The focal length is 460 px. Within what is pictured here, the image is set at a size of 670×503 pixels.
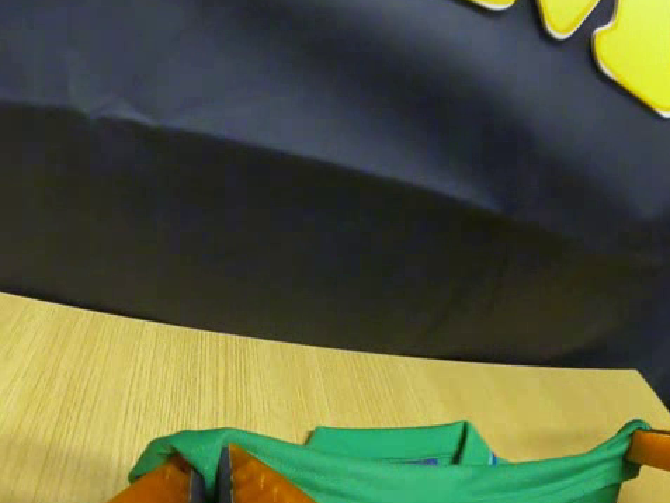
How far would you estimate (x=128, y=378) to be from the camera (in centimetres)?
30.9

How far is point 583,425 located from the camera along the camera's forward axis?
450 millimetres

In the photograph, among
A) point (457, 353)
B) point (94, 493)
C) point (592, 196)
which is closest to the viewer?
point (94, 493)

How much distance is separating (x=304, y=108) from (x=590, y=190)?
289 millimetres

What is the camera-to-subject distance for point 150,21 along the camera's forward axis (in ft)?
0.746

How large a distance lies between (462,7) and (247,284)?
0.287m

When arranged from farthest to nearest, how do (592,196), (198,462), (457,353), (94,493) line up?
(457,353), (592,196), (94,493), (198,462)

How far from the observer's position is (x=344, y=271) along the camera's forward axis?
1.144 feet

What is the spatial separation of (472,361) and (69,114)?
18.36 inches

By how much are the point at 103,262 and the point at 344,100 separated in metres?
0.212

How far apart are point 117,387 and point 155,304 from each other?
0.080m

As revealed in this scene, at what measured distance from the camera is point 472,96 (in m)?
0.301

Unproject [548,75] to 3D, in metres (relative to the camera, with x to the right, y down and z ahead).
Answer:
(0.182, -0.159, 0.310)

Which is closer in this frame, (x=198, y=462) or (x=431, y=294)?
(x=198, y=462)

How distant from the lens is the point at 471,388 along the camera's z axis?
17.86 inches

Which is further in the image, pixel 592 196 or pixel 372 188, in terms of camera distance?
pixel 592 196

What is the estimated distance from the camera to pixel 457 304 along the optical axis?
1.331 feet

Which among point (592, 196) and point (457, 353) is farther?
point (457, 353)

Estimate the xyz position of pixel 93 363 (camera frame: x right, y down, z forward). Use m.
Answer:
(-0.188, 0.102, 0.308)

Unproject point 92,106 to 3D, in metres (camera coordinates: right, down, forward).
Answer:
(-0.146, -0.108, 0.238)

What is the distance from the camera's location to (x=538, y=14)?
0.288m

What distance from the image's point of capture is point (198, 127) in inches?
10.38

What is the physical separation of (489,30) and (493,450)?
0.398m
